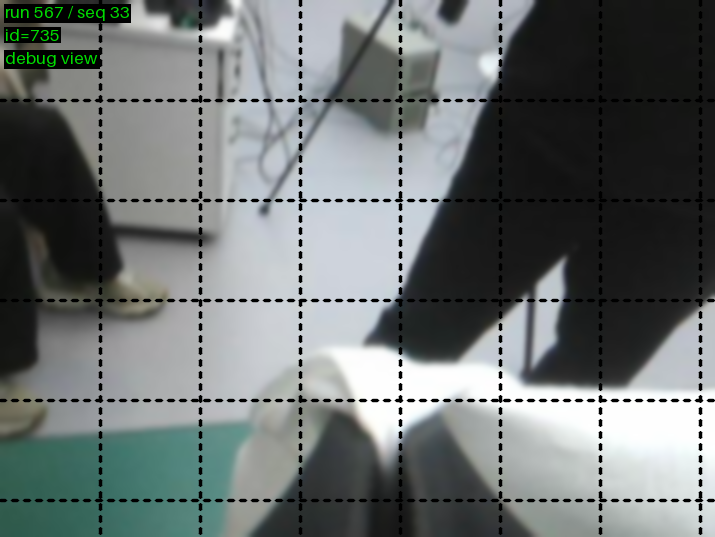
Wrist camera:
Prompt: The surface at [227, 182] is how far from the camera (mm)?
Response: Approx. 2075 millimetres.

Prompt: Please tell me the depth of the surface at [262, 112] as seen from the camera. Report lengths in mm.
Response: Approx. 2623 millimetres.

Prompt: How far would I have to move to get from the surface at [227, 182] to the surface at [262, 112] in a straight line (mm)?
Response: Approx. 629 millimetres.

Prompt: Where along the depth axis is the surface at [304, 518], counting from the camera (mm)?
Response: Approx. 82 millimetres.

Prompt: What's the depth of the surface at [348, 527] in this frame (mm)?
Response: Approx. 80 millimetres.

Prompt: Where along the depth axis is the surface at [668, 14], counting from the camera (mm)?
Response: Approx. 803 millimetres.

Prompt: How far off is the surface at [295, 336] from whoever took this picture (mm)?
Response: Approx. 1817 millimetres.

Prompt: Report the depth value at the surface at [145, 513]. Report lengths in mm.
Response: Approx. 529 millimetres.

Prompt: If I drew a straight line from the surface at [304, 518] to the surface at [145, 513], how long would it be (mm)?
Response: Approx. 490 millimetres.

